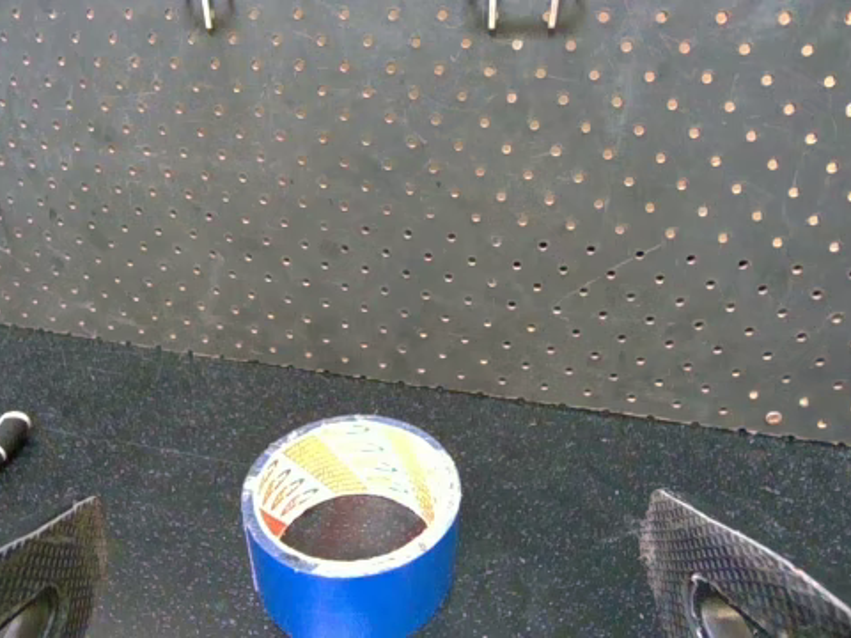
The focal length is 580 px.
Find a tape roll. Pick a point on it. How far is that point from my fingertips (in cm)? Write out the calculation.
Where the fingertips would meet: at (376, 503), depth ≈ 9.9 cm
Tape roll: at (351, 486), depth ≈ 29.7 cm
Forward = object depth - fingertip depth = 29.7 - 9.9 = 19.8 cm
Right of the fingertips ≈ -1.2 cm
Down from the fingertips ≈ 5.2 cm
Straight-line distance = √(forward² + right² + down²) = √(19.8² + (-1.2)² + 5.2²) = 20.5 cm
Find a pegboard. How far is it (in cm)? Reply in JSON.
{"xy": [596, 213], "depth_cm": 31.0}
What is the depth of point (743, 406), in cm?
33.4
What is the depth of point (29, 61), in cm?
35.7
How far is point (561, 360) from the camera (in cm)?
35.2
